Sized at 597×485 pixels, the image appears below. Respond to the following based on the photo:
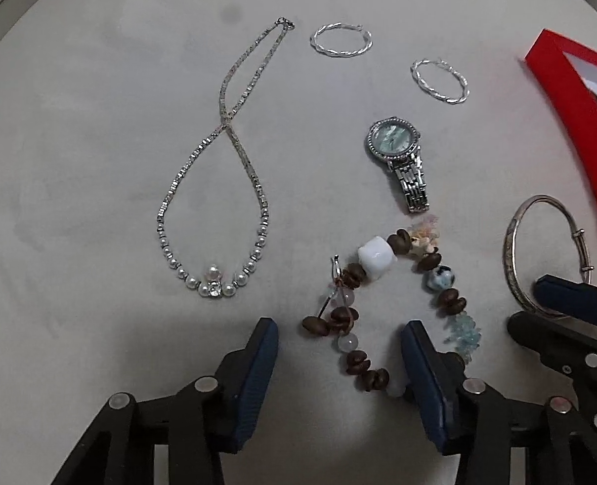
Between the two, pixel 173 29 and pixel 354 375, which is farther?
pixel 173 29

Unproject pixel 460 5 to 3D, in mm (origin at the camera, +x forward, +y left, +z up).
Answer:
(197, -147, 237)

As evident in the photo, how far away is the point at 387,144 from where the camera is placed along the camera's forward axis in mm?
132

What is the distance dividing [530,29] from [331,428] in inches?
15.74

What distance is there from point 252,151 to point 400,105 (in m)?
0.083

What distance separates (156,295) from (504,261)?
6.16 inches

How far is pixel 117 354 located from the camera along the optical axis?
109mm

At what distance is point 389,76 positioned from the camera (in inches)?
6.06

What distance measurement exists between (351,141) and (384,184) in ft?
0.090

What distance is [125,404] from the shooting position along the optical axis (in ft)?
0.221

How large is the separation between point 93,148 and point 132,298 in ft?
0.315

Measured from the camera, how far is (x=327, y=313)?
0.113 m

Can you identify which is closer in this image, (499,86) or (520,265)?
(520,265)

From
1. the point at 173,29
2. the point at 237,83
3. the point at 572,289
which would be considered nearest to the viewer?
the point at 572,289

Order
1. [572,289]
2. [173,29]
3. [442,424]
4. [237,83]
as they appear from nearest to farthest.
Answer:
1. [442,424]
2. [572,289]
3. [237,83]
4. [173,29]

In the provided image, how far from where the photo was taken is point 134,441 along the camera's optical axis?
5.7 centimetres

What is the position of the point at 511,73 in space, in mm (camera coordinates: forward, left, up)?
(163, -156, 133)

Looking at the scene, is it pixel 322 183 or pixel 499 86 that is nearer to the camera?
pixel 322 183

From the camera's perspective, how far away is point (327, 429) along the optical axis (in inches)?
3.91

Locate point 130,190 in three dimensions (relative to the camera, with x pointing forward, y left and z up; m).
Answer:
(0.133, 0.084, 0.026)

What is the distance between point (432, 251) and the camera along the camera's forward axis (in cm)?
11.7

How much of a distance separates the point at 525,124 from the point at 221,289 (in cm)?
20.1

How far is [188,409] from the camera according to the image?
0.066m
